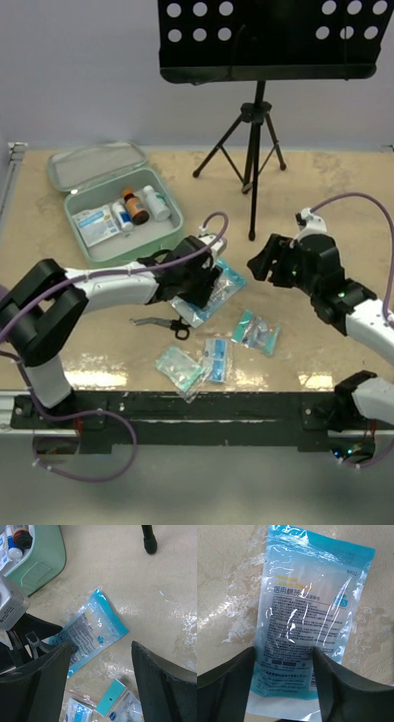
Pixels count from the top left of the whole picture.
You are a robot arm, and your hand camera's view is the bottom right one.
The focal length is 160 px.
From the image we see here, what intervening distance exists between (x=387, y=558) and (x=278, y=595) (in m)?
0.108

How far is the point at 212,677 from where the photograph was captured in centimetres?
7.9

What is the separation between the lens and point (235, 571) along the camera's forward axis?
0.457ft

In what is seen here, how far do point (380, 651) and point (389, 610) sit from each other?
4.4 cm

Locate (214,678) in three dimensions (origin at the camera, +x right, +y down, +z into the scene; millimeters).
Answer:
(-40, 27, 77)

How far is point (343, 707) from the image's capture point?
0.064 meters

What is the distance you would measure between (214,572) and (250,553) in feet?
0.117

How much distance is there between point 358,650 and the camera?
16.7 cm

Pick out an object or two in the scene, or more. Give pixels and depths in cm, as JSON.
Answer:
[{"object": "blue packet", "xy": [310, 607], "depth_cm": 13.9}]

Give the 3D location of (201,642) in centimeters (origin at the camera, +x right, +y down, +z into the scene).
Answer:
(-8.9, 1.8, 14.8)

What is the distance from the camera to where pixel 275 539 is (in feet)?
0.448

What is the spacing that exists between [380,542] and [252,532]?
11.6 centimetres

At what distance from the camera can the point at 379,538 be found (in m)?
0.147

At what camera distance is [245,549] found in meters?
0.137

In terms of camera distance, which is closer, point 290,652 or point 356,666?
point 290,652

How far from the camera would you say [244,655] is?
0.117m

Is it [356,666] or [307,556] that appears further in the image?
[356,666]
